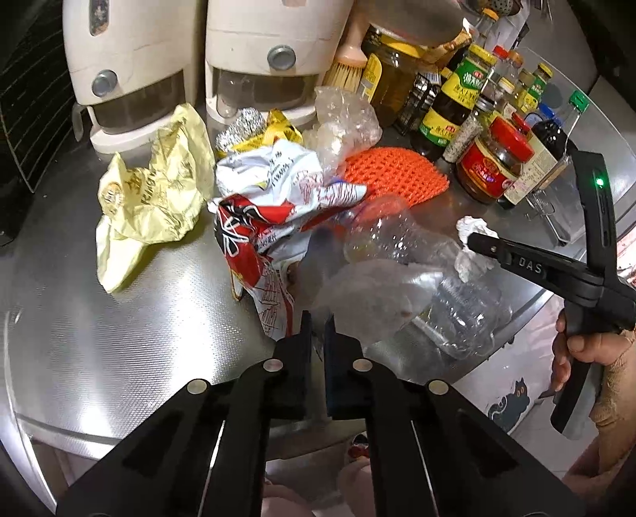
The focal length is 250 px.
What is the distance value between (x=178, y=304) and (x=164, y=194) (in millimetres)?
76

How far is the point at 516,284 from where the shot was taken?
231mm

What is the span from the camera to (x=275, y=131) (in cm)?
18.2

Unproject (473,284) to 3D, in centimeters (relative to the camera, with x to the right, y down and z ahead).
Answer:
(15.1, 2.7, 20.3)

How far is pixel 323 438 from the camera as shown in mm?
122

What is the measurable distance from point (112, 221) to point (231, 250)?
8.7 centimetres

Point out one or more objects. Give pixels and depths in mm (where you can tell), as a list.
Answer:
- clear plastic bottle (449, 310)
- yellow wrapper (159, 191): 140 mm
- thin clear plastic film (370, 290)
- steel counter (119, 350): 114 mm

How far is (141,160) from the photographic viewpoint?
7.62 inches

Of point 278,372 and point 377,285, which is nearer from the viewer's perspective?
point 278,372

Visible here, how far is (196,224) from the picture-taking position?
6.86 inches

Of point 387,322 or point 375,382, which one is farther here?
point 387,322

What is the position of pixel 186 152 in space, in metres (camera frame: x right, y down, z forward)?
(-0.091, -0.071, 0.140)

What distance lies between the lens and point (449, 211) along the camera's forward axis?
0.847ft

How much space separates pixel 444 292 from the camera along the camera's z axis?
190mm

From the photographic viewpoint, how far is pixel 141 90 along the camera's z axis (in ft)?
0.51

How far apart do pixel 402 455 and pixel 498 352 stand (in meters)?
0.22

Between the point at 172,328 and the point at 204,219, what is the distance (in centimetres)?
8.9
